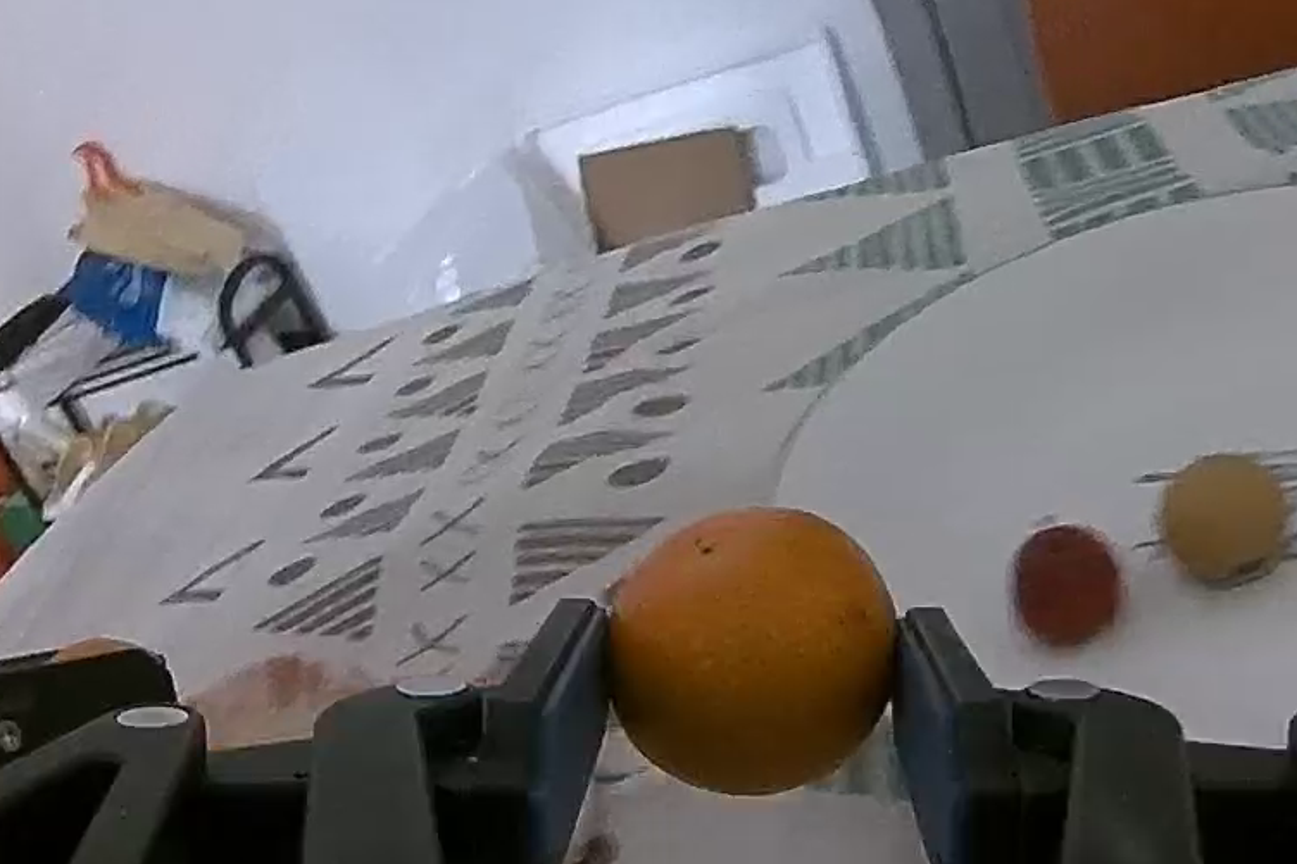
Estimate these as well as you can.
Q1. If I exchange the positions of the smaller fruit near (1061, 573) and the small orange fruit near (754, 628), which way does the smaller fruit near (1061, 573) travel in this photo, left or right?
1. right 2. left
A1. 2.

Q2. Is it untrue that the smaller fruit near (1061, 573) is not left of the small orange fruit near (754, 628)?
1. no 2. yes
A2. 1.

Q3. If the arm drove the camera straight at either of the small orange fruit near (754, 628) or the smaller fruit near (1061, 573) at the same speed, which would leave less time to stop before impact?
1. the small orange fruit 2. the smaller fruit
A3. 1.

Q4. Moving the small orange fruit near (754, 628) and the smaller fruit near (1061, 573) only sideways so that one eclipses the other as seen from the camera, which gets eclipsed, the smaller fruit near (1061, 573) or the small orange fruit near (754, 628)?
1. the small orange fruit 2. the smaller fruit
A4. 2.

